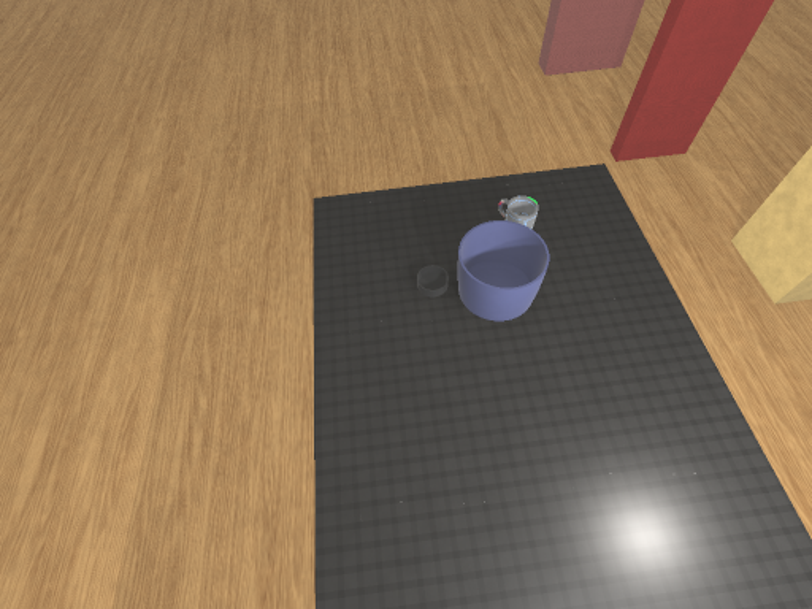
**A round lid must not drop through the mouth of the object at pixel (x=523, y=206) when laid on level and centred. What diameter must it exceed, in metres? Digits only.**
0.062

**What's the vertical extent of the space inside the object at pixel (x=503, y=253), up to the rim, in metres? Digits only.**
0.123

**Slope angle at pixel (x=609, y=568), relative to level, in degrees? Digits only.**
0

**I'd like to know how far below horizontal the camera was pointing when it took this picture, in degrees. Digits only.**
57

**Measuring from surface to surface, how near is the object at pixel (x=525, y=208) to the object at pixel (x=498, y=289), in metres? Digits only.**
0.071

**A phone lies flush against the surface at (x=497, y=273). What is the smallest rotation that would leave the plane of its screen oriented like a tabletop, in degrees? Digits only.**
0

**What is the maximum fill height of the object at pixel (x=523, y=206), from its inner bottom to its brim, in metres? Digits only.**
0.069

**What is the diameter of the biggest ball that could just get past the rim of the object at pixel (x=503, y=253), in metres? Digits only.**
0.172

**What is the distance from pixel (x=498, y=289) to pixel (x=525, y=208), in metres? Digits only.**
0.327

